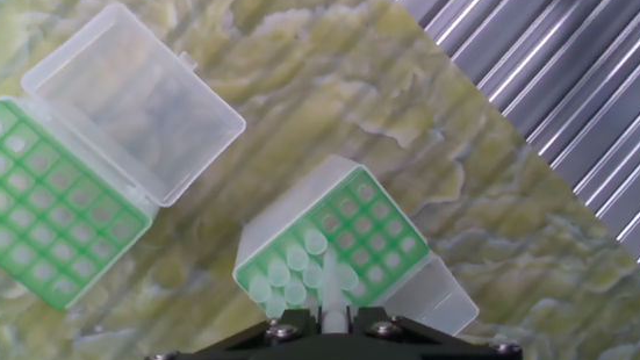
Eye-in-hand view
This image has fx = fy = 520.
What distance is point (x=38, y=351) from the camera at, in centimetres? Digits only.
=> 50.0
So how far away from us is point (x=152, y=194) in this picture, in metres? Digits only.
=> 0.388
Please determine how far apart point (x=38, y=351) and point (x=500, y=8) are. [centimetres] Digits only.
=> 54.6
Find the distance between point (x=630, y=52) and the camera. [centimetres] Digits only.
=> 53.9
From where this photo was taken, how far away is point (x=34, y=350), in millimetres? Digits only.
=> 499
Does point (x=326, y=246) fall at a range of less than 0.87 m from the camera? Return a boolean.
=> true
